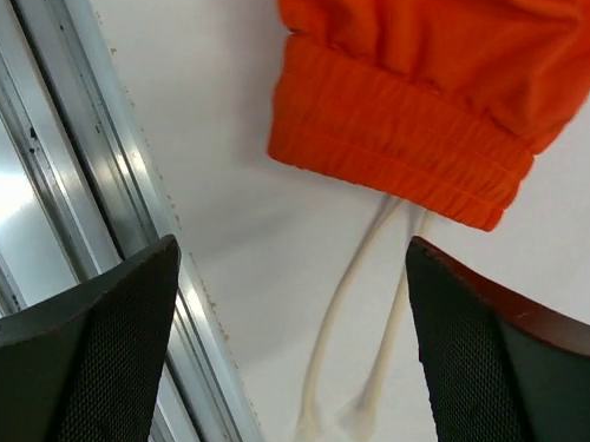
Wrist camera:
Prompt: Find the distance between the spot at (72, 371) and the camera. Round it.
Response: ~8 cm.

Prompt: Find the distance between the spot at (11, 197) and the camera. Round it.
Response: ~19 cm.

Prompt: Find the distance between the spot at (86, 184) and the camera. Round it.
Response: ~21 cm.

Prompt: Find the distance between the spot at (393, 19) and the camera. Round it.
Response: ~19 cm.

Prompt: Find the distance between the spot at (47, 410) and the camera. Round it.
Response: ~7 cm.

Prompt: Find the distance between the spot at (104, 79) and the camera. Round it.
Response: ~21 cm.

